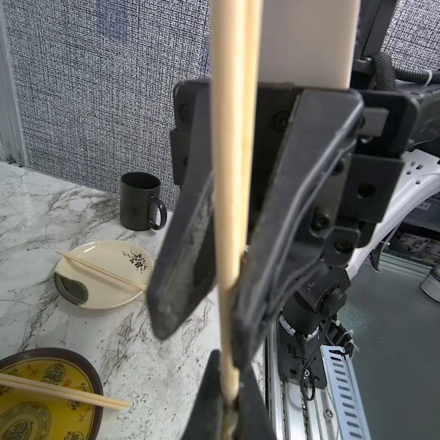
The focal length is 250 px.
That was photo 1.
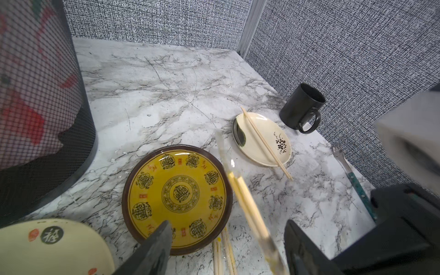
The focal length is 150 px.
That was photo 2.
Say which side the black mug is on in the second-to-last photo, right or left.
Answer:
left
